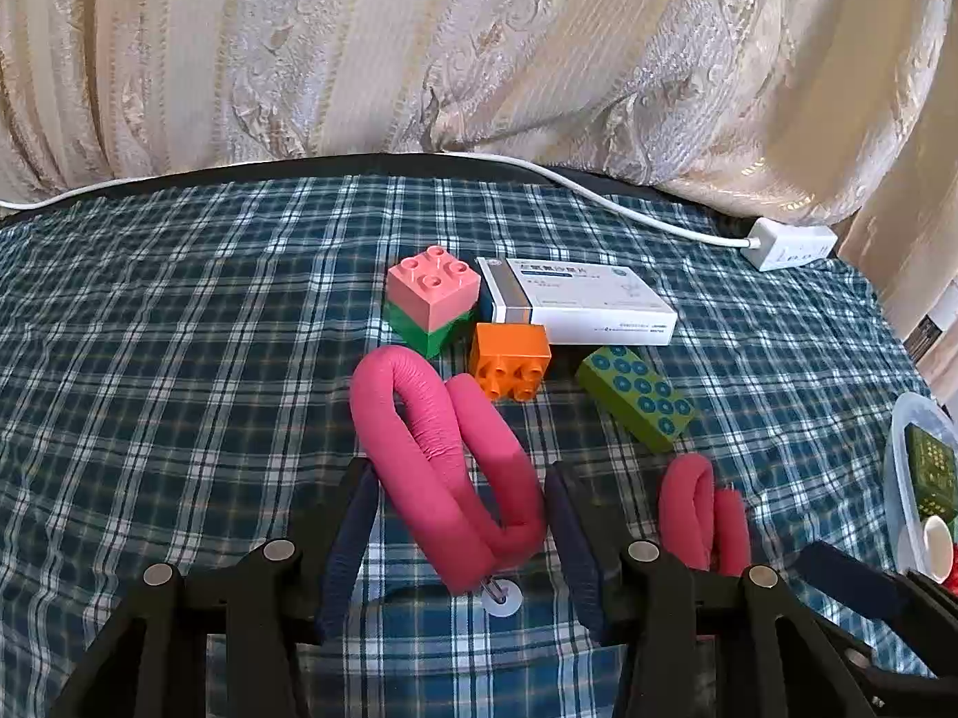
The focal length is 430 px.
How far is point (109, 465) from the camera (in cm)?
14.5
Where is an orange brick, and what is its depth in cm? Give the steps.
Location: (509, 359)
Opposite edges: (469, 361), (549, 363)
Size in pixels = sqrt((549 - 469)^2 + (363 - 361)^2) = 80 px
Real size: about 3.4 cm
Depth = focal length * real size / size in pixels = 430 * 3.4 / 80 = 18.3 cm
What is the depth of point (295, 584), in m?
0.07
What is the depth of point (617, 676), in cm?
11.7
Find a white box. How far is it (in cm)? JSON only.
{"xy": [582, 303], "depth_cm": 19.8}
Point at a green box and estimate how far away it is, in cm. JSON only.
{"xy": [616, 377], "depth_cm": 19.4}
